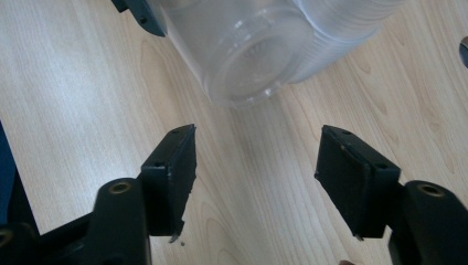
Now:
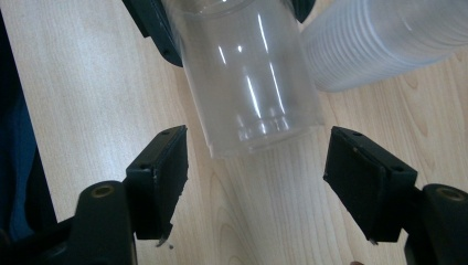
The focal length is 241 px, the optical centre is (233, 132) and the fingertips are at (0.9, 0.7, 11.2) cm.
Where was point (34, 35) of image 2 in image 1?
[7, 61]
